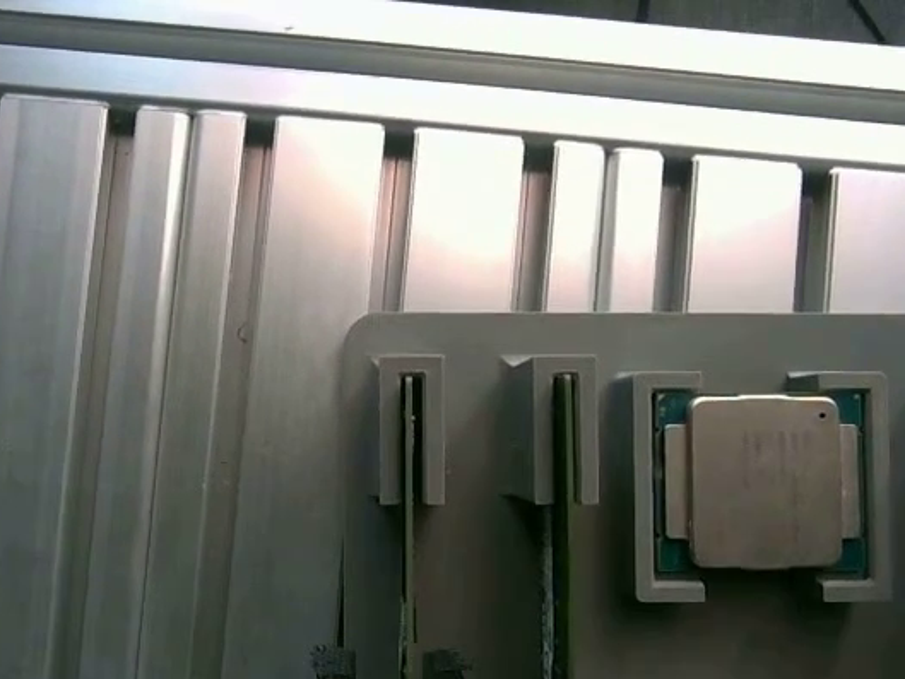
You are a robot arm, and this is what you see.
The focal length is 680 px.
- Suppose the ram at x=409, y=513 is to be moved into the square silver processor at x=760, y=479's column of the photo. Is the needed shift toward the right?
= yes
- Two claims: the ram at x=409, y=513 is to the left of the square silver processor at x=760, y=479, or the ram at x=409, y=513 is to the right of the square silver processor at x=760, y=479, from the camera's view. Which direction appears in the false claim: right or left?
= right
